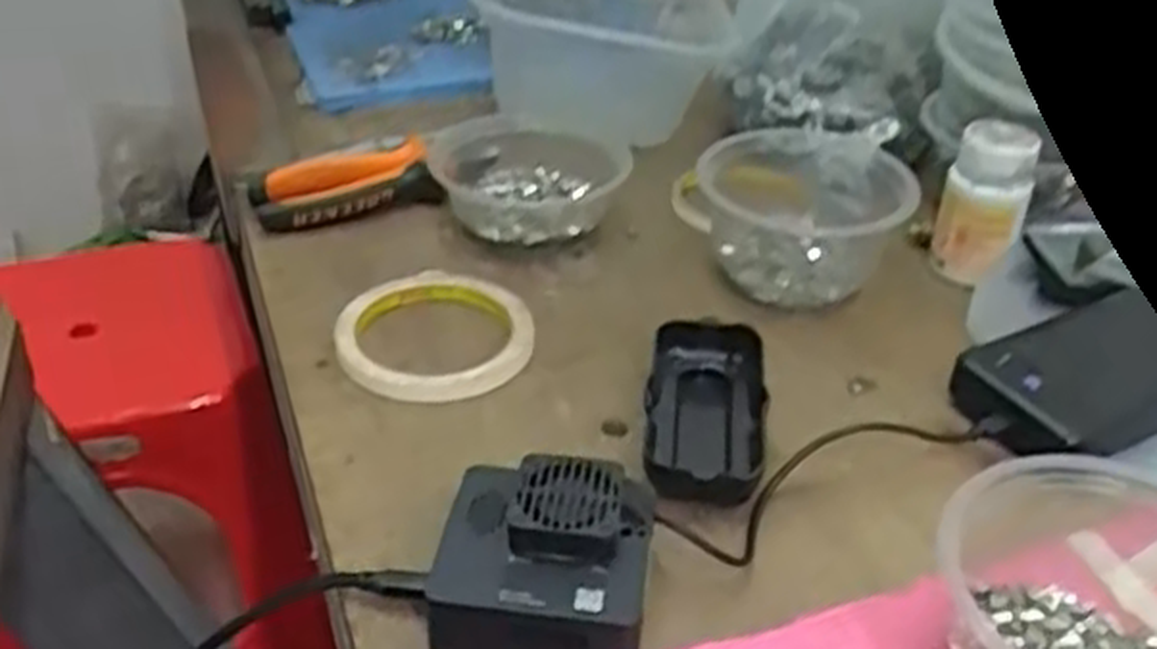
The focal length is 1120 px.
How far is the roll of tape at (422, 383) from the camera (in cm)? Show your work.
Endpoints: (333, 336), (535, 336)
Actual size ≈ 10.3 cm
Size in pixels = 535 - 333 = 202 px
Depth = focal length · actual size / size in pixels = 1120 · 10.3 / 202 = 57.1 cm
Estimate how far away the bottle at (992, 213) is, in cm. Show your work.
Endpoints: (1006, 120), (963, 285)
Actual size ≈ 9.4 cm
Size in pixels = √((1006 - 963)² + (285 - 120)²) = 171 px
Depth = focal length · actual size / size in pixels = 1120 · 9.4 / 171 = 61.6 cm
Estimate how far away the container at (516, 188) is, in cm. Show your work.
Endpoints: (426, 139), (616, 191)
Actual size ≈ 11.9 cm
Size in pixels = √((616 - 426)² + (191 - 139)²) = 197 px
Depth = focal length · actual size / size in pixels = 1120 · 11.9 / 197 = 67.7 cm
